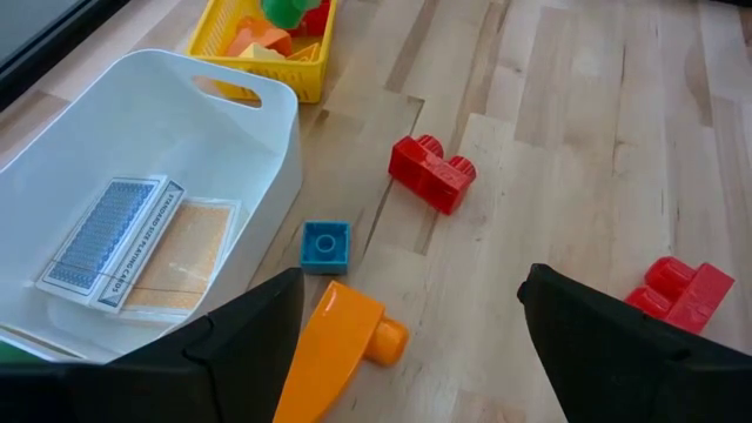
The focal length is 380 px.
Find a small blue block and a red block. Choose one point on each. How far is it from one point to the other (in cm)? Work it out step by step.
Small blue block: at (324, 246), depth ~ 26.7 cm
Red block: at (437, 178), depth ~ 28.1 cm
Gap across the image ~ 9.5 cm
Depth gap = 28.1 - 26.7 = 1.4 cm
Straight-line distance = sqrt(gap across the image**2 + depth gap**2) = sqrt(9.5**2 + 1.4**2) = 9.6 cm
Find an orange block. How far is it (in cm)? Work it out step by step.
Location: (254, 29)
Opposite edges: (236, 36), (289, 36)
Size in the image = 289 - 236 = 53 px
Physical size ~ 5.0 cm
Distance = focal length * physical size / size in the image = 380 * 5.0 / 53 = 35.8 cm
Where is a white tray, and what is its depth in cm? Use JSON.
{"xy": [142, 127], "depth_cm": 29.5}
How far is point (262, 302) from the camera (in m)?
0.08
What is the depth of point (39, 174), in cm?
23.3
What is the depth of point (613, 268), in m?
0.28
